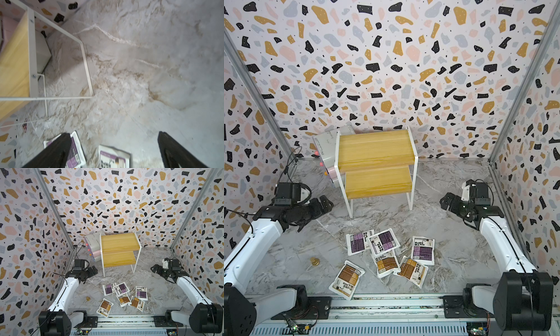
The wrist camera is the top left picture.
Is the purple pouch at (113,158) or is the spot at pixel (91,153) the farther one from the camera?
Farther: the spot at pixel (91,153)
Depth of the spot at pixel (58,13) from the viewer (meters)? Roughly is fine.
That's 0.44 meters.
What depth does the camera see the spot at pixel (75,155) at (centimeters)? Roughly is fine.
The camera is 31 centimeters from the spot at pixel (75,155).
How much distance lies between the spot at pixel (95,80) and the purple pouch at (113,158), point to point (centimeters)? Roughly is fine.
I get 21 centimeters.
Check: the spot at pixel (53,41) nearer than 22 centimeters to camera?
no
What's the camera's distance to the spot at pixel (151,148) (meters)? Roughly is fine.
The spot at pixel (151,148) sits about 0.20 meters away.
